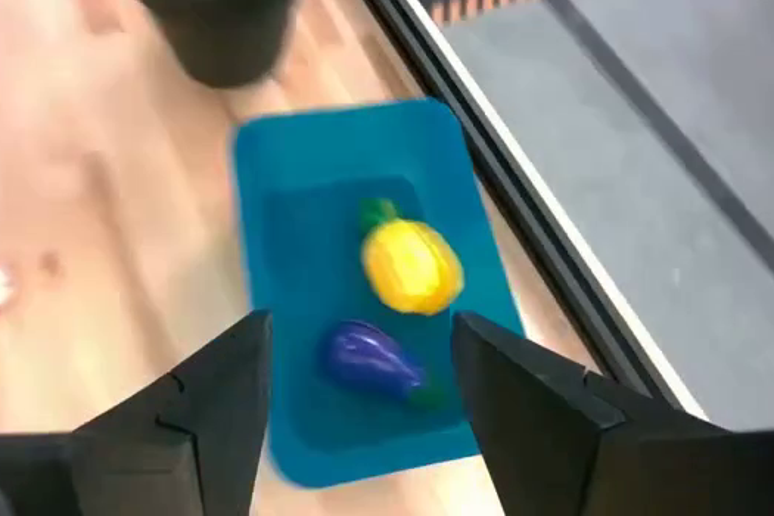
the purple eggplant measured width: 32 millimeters
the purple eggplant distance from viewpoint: 260 millimeters
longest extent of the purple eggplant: 62 millimeters
